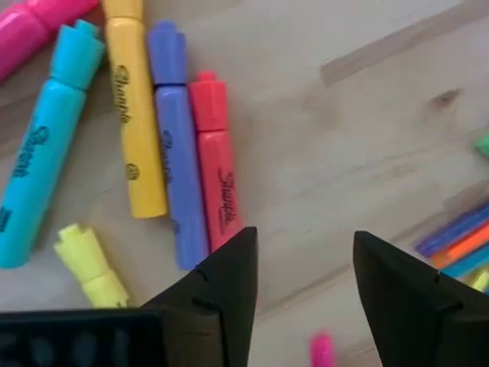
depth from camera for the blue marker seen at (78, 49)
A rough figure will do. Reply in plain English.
The blue marker seen at (78, 49) sits 14 cm from the camera.
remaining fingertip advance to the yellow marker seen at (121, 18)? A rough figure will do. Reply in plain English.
The approach-axis offset between the TCP and the yellow marker seen at (121, 18) is 6 cm.
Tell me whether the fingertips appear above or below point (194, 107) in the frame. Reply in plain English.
The fingertips appear below point (194, 107) in the frame.
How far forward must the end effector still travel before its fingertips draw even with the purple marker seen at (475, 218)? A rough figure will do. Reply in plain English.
Ignoring sideways offset, the purple marker seen at (475, 218) is ahead of the fingertips along the tool axis by 10 cm.
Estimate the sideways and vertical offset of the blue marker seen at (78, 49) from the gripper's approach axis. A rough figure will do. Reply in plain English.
The in-plane displacement from the gripper axis to the blue marker seen at (78, 49) amounts to 10 cm left and 6 cm up.
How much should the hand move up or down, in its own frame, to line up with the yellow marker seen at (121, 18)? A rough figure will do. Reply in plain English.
To bring the jaws onto the yellow marker seen at (121, 18) vertically in the wrist view, the gripper should travel 8 cm up.
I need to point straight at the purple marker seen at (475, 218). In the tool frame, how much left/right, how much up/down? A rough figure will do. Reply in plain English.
The sideways and vertical offset from the gripper's axis to the purple marker seen at (475, 218) is 12 cm right and 4 cm down.
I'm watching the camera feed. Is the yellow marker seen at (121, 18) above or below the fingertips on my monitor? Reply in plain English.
In the frame, the yellow marker seen at (121, 18) is above the fingertips.
